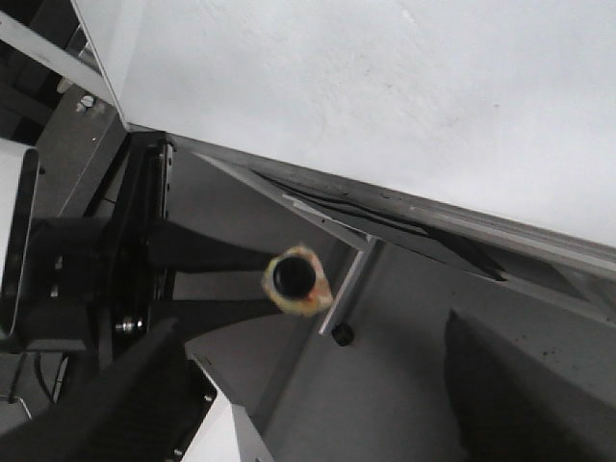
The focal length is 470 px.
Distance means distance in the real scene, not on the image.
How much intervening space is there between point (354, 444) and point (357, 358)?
21.9 cm

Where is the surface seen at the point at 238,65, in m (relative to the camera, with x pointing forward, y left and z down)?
(0.437, 0.068, -0.143)

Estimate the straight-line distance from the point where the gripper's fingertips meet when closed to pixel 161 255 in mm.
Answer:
125

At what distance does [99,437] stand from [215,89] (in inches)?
18.35

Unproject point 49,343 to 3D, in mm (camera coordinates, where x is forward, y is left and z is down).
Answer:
(205, 113, 53)

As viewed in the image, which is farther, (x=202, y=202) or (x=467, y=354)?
(x=202, y=202)

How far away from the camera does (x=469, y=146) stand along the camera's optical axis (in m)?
0.267

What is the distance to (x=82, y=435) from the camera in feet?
0.222

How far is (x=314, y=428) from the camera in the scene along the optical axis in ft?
4.448

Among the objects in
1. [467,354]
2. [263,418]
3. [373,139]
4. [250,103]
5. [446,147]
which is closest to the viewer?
[467,354]

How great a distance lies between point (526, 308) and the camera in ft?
3.534

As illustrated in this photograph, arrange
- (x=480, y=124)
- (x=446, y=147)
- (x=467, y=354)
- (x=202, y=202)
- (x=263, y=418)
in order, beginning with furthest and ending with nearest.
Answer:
(x=263, y=418) → (x=202, y=202) → (x=446, y=147) → (x=480, y=124) → (x=467, y=354)

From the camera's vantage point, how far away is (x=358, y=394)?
1300mm

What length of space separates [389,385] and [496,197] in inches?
42.58

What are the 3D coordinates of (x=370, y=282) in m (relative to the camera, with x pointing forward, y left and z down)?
(1.422, -0.176, 0.186)

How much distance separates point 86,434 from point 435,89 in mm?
247

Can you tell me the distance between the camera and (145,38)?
58.5 cm

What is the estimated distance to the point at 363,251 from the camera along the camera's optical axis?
1.398 m

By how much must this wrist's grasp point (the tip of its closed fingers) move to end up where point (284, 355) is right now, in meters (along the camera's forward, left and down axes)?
(1.337, 0.085, 0.383)

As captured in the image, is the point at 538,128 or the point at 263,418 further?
the point at 263,418

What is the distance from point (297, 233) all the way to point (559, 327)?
666 millimetres

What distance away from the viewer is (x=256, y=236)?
1246mm

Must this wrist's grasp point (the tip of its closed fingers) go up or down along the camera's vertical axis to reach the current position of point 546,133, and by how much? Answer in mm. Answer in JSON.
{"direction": "up", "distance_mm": 74}

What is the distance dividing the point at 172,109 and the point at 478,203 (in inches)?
18.24

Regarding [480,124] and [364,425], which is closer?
[480,124]

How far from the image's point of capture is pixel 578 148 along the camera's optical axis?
8.57 inches

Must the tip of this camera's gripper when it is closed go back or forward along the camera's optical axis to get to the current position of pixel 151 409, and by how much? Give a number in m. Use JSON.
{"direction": "back", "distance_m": 0.024}
